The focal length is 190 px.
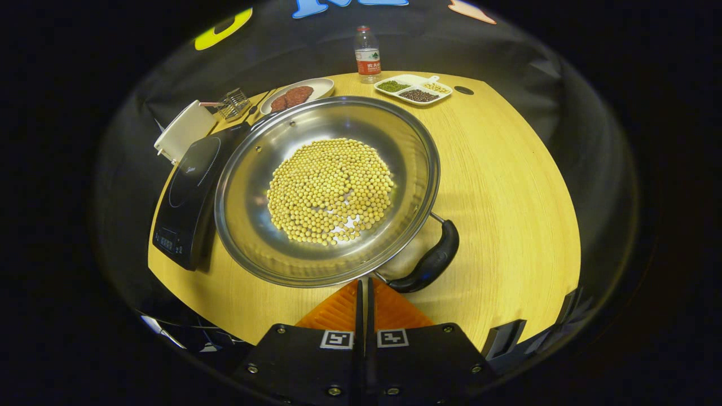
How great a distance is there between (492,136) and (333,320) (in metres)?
0.384

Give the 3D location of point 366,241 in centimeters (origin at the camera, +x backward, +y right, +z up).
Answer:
(-18.5, 0.5, -4.0)

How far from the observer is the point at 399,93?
317 millimetres

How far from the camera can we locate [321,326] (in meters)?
0.078

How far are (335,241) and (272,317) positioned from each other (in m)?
0.150

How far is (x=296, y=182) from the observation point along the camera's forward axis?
22.8cm

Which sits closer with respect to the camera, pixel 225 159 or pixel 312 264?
pixel 312 264

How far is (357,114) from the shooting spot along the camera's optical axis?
8.62 inches

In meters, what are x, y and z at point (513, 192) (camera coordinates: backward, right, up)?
(-0.198, 0.226, 0.026)

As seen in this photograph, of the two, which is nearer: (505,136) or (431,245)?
(431,245)

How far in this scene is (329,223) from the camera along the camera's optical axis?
0.201 meters

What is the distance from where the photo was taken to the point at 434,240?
0.190m

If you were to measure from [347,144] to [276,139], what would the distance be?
11.1 centimetres

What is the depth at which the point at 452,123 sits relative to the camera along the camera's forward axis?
10.75 inches

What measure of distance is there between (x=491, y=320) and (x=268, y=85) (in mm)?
902

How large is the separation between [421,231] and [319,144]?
19.7cm

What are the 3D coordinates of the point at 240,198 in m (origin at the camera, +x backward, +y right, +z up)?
(-0.201, -0.163, 0.013)

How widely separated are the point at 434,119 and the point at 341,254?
31.0 cm

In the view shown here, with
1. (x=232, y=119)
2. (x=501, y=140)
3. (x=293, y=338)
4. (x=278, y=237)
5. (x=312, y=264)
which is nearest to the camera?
(x=293, y=338)

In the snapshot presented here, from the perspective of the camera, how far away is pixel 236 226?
0.574 ft

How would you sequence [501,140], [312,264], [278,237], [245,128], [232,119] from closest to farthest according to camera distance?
[312,264]
[278,237]
[501,140]
[245,128]
[232,119]

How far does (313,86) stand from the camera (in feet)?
1.319

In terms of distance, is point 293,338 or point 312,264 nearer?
point 293,338
